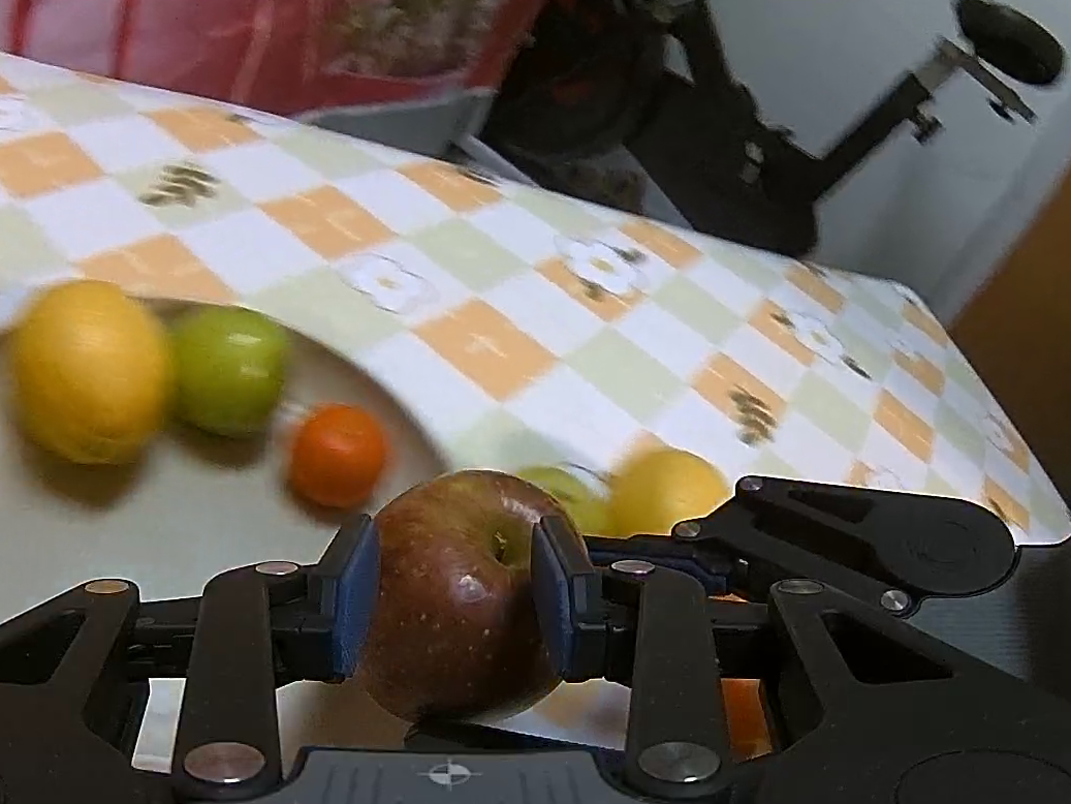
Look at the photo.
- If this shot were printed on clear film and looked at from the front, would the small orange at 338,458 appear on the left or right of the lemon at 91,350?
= right
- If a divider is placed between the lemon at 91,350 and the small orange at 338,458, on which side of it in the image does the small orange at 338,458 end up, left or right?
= right
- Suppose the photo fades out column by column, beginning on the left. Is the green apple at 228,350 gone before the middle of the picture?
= yes
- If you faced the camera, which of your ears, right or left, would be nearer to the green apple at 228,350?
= right
